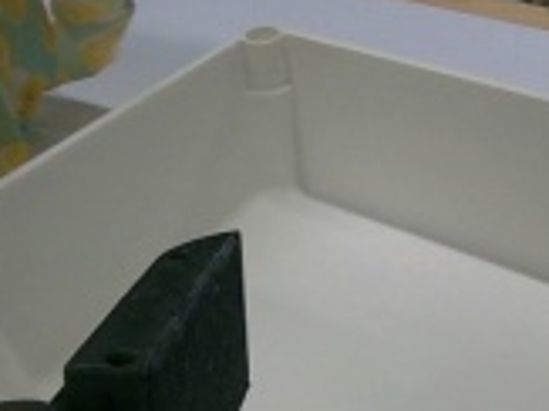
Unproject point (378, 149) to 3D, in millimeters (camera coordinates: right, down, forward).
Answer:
(47, -25, 324)

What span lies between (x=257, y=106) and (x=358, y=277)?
91 millimetres

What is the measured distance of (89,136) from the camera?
281mm

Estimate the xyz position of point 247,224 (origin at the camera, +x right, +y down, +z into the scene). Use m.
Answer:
(-0.011, 0.009, 0.351)

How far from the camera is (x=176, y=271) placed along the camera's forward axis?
91 millimetres

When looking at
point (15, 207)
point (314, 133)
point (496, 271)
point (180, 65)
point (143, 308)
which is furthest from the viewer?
point (180, 65)

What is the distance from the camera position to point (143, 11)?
574mm

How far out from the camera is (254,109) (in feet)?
1.118

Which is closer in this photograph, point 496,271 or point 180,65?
point 496,271

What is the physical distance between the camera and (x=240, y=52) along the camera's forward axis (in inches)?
12.97

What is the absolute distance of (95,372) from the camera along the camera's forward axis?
0.232 feet

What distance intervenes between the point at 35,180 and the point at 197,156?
0.075 metres

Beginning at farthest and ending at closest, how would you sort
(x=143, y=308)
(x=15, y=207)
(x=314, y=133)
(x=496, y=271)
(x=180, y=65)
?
(x=180, y=65), (x=314, y=133), (x=496, y=271), (x=15, y=207), (x=143, y=308)

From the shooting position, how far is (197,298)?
84mm

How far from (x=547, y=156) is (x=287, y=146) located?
0.419 feet

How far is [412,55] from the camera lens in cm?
46.9

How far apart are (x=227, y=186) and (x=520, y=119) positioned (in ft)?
0.452

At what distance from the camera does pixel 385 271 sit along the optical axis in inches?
12.32

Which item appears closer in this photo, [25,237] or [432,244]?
[25,237]

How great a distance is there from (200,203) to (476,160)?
12.3 centimetres

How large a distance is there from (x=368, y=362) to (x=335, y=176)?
104mm

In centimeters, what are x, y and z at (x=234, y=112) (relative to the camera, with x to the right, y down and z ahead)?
(-1.7, -4.1, 33.5)

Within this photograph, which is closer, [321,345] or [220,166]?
[321,345]
